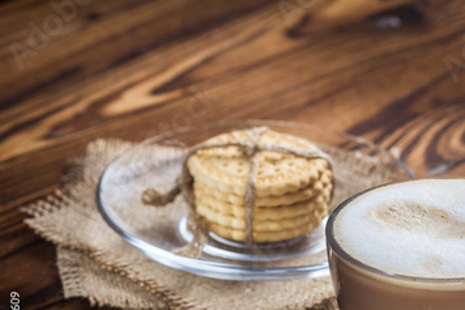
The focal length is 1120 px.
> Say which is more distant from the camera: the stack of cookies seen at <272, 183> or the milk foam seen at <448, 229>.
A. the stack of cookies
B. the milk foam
A
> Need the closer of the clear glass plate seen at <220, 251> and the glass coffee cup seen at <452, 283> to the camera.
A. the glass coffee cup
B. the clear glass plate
A
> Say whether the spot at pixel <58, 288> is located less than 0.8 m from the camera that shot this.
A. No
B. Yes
B
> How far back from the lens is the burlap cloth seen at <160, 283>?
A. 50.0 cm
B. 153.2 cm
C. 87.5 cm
A
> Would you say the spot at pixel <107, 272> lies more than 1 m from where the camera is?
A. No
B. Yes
A
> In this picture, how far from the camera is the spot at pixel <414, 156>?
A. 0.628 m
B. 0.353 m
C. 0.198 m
A
